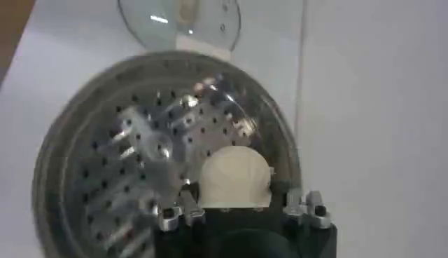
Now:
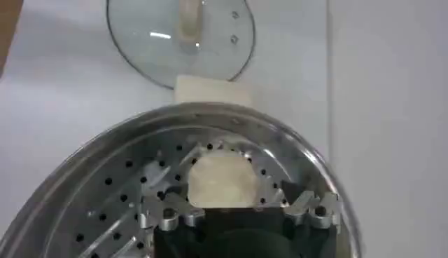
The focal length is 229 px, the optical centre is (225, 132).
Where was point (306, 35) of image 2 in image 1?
[283, 33]
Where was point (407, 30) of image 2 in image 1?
[367, 42]
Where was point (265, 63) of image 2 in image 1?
[246, 51]
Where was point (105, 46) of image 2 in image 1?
[113, 18]
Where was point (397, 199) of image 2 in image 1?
[345, 176]
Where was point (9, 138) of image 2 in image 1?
[25, 81]
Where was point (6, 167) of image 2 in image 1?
[22, 104]
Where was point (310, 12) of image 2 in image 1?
[288, 15]
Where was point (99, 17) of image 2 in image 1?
out of view
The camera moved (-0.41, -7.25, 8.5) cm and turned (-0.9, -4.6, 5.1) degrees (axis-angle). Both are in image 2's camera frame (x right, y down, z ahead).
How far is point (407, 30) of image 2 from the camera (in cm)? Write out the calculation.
In image 1: (367, 42)
Lens distortion: small
Without the rotation = (367, 42) rotated by (0.9, 4.6, -5.1) degrees = (385, 19)
Shift in x = 385 - 407 = -22 px
Pixels from centre = 385 - 225 = 160 px
Depth = (focal length · move right - pixels from centre · move ahead) / shift = (229 · (-0.41) - 160 · 8.5) / (-22) = (-93.89 - 1360) / (-22) = -1453.89 / (-22) = 66.1 cm
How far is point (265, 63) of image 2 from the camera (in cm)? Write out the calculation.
In image 1: (246, 51)
Lens distortion: small
Without the rotation = (246, 51) rotated by (0.9, 4.6, -5.1) degrees = (257, 44)
Shift in y = 44 - 63 = -19 px
Pixels from centre = 44 - 132 = -88 px
Depth = (focal length · move down - pixels from centre · move ahead) / shift = (229 · (-7.25) - (-88) · 8.5) / (-19) = (-1660.25 - (-748)) / (-19) = -912.25 / (-19) = 48.0 cm
